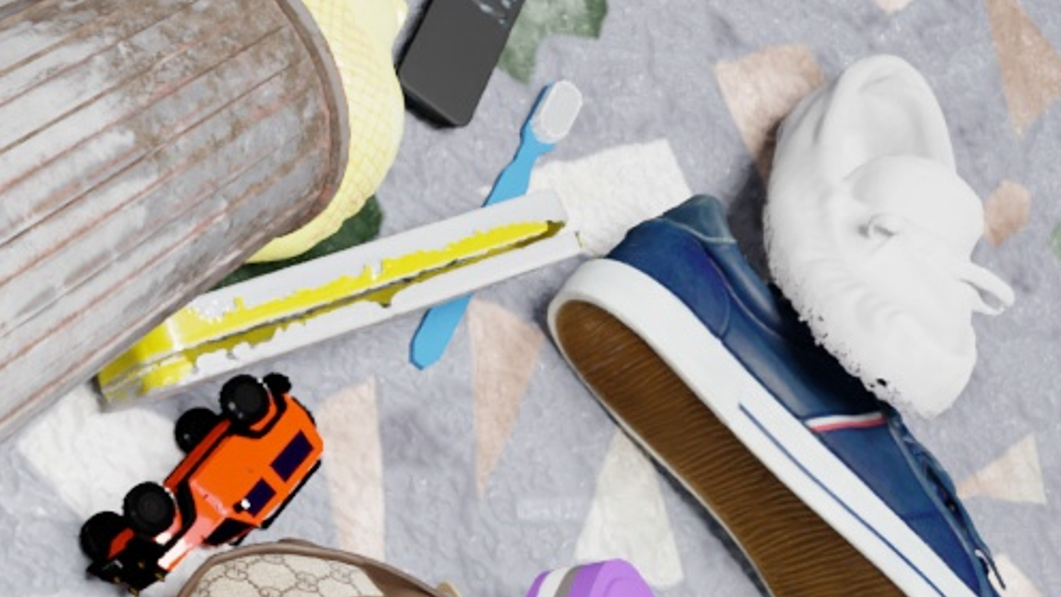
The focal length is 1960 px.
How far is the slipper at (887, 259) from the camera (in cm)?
87.2
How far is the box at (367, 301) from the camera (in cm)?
76.9
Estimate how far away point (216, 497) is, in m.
0.70
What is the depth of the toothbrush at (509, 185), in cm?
85.9
